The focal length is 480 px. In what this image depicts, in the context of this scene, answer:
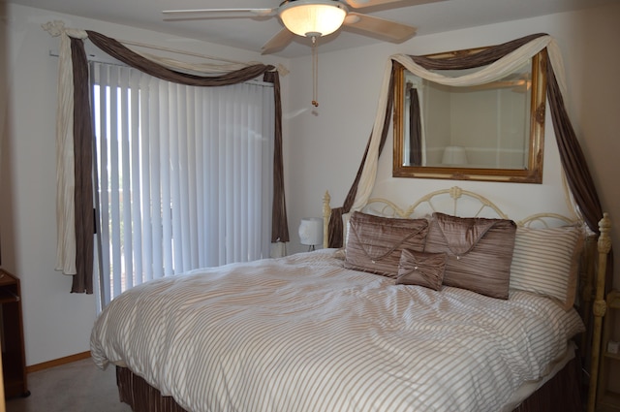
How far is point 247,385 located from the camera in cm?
197

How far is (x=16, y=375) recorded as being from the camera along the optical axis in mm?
3143

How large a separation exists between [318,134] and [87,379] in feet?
9.60

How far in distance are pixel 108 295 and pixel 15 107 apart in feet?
5.07

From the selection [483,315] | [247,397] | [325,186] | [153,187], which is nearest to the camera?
[247,397]

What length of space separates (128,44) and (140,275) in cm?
187

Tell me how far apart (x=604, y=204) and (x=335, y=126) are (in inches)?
93.5

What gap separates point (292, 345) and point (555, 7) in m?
2.80

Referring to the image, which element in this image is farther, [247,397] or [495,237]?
[495,237]

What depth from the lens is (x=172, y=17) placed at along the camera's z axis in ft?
11.3

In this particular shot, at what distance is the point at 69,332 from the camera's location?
146 inches

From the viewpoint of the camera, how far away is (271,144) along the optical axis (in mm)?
4871

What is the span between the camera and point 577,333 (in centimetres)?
293

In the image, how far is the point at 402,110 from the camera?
4070 millimetres

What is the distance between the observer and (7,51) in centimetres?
331

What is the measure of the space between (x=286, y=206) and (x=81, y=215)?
2.13 m

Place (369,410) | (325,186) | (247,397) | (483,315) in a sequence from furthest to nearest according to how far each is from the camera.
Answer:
1. (325,186)
2. (483,315)
3. (247,397)
4. (369,410)

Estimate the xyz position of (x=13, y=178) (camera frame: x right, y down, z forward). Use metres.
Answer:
(-2.11, -0.19, 3.38)

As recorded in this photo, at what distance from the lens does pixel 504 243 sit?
2.90 meters

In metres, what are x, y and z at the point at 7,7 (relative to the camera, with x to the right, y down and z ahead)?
(-2.08, -1.36, 3.27)

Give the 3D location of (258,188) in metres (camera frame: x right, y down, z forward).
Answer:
(-0.52, -0.18, 4.78)

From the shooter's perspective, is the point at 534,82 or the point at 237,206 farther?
the point at 237,206

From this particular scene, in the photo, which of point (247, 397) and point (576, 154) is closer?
point (247, 397)
